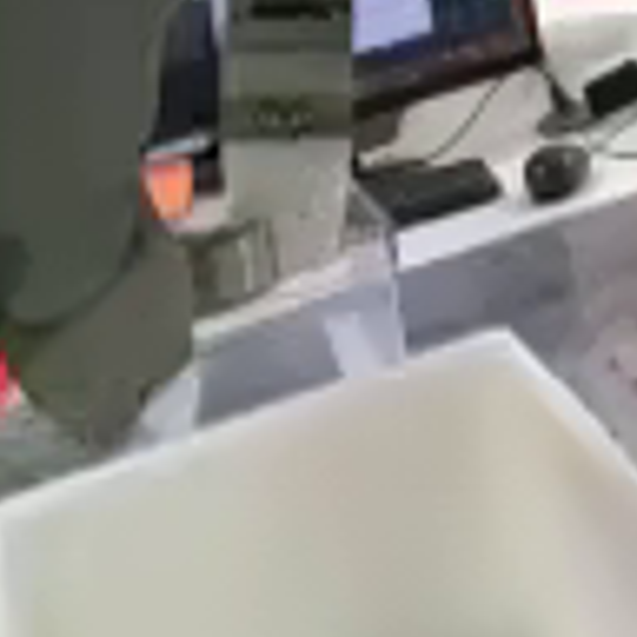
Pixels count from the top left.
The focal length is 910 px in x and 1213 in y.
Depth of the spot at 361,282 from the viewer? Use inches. 12
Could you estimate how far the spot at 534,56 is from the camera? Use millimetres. 1113
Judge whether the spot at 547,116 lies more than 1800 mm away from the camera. no
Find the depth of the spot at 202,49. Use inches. 45
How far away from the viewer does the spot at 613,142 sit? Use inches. 40
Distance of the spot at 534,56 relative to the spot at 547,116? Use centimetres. 14
